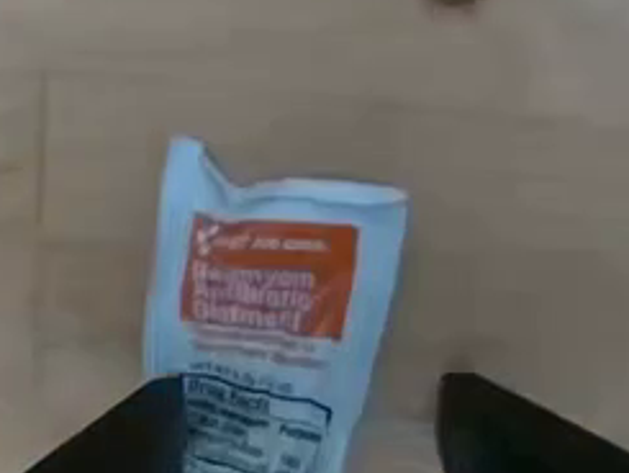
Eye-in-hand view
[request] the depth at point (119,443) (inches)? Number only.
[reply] 3.1
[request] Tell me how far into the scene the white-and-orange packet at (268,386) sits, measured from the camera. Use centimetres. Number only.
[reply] 10.6
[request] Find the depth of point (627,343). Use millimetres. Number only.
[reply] 105
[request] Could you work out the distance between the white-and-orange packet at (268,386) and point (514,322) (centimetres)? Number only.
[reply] 3.2
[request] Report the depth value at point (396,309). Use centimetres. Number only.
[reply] 10.4
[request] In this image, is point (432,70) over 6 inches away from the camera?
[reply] nope
